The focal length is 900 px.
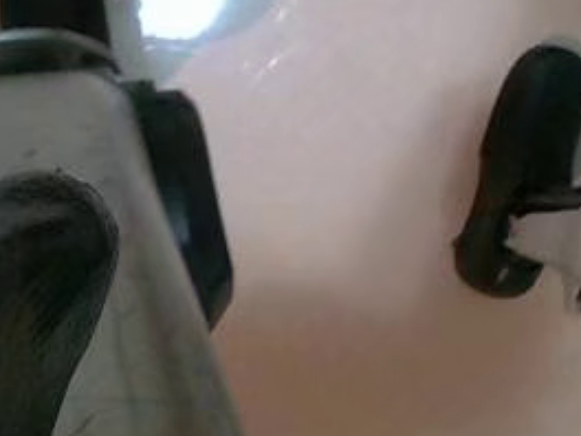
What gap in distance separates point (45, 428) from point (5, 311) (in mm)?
20

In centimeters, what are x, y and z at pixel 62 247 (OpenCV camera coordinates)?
(-2.3, 0.3, 9.0)

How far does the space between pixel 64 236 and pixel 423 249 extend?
0.64 metres

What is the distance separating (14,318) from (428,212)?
643 millimetres

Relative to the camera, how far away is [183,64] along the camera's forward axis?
2.103 feet

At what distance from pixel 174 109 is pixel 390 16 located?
0.42m

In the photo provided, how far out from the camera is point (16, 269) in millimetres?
80

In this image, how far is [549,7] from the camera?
67.0cm

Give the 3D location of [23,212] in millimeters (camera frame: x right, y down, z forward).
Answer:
(-27, -1, 90)

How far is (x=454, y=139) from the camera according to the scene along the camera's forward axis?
0.69 meters

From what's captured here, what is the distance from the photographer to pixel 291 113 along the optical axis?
2.185 ft

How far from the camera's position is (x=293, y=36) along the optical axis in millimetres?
648

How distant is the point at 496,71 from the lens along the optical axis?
2.229 ft

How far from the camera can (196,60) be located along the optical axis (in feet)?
2.11

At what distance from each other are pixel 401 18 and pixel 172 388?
1.848 feet

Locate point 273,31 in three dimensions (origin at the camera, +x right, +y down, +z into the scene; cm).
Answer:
(-1.1, -13.6, 64.4)

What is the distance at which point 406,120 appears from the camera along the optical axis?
2.234 ft
